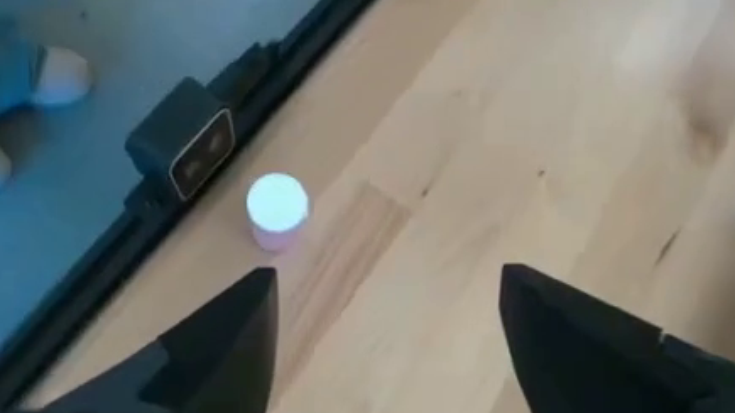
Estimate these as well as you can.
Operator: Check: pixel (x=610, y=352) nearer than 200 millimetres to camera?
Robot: yes
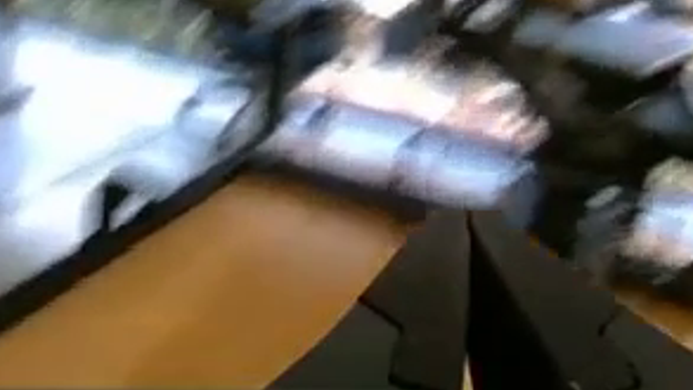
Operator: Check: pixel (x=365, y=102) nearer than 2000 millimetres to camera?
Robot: no
